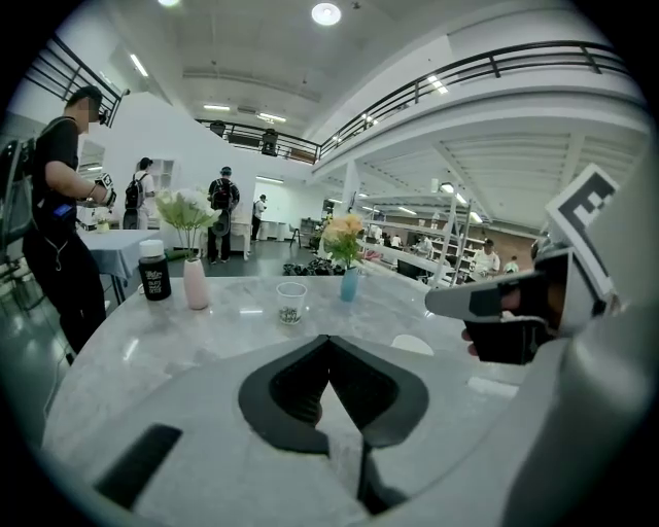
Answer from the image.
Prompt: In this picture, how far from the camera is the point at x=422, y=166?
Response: 277.9 cm

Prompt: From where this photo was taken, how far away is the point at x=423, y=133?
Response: 149.7 cm

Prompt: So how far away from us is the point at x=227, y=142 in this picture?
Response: 248.1 cm

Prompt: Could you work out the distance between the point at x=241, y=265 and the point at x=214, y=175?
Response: 195.0 cm

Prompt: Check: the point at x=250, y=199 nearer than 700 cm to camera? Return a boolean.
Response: true

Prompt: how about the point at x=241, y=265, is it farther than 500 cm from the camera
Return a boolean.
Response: false

